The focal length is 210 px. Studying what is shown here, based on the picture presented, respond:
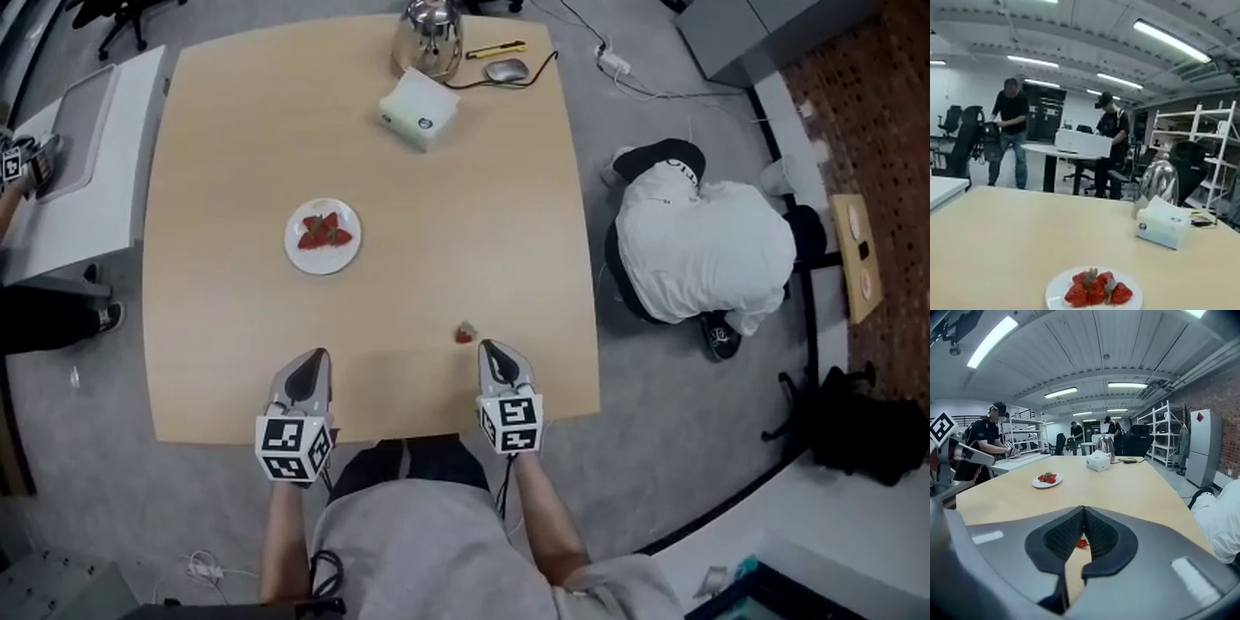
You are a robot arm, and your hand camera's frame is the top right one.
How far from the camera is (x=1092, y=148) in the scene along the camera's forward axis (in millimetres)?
2609

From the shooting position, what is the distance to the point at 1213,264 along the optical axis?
38.9 centimetres

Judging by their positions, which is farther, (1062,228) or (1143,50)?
(1143,50)

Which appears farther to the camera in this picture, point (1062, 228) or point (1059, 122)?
point (1059, 122)

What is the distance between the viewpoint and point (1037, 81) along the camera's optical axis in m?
5.993

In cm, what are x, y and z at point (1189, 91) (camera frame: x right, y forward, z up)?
(233.4, 476.6, 165.8)

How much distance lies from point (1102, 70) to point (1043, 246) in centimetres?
556.3

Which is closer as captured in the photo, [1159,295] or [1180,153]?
[1159,295]

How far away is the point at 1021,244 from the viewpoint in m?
0.468

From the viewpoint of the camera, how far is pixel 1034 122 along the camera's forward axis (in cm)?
613.1

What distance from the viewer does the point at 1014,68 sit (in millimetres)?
6172

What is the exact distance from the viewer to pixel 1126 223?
2.071 feet

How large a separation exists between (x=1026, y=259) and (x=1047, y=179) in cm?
229.1

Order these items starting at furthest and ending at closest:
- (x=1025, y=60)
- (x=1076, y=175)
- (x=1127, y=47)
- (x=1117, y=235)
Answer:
(x=1025, y=60) → (x=1127, y=47) → (x=1076, y=175) → (x=1117, y=235)

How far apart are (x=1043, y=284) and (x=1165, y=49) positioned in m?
4.287

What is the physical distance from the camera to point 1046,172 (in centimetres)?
266.2

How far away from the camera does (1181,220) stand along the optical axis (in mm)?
480

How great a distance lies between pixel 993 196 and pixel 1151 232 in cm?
55.8

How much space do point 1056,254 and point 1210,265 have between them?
356mm

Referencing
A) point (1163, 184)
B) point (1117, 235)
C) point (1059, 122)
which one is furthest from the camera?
point (1059, 122)

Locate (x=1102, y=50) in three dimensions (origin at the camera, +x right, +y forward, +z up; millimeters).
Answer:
(237, 4618, 2191)

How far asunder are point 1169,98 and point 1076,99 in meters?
2.352

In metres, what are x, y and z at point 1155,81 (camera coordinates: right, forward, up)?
(1.609, 5.202, 1.894)
